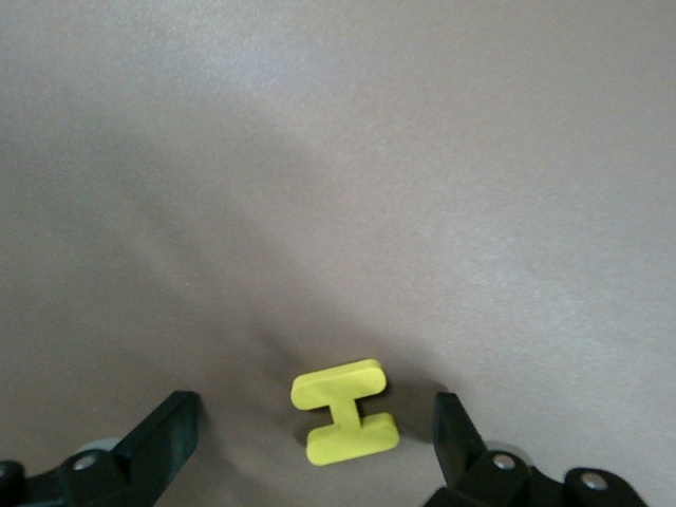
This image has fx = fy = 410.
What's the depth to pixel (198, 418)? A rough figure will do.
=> About 14cm
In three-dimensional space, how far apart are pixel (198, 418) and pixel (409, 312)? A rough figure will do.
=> About 8cm
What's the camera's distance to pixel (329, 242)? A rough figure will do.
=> About 14cm
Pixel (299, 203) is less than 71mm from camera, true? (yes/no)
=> No
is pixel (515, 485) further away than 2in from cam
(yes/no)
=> Yes
